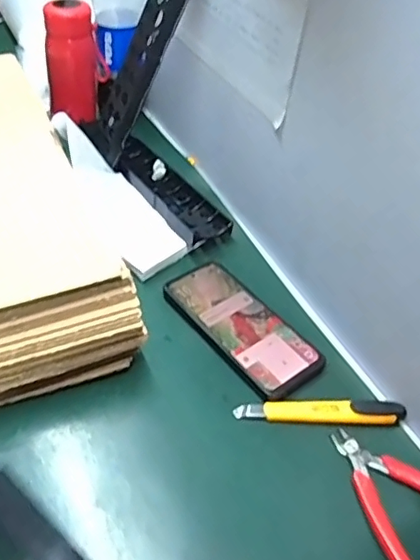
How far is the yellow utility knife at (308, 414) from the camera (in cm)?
47.5
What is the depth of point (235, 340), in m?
0.54
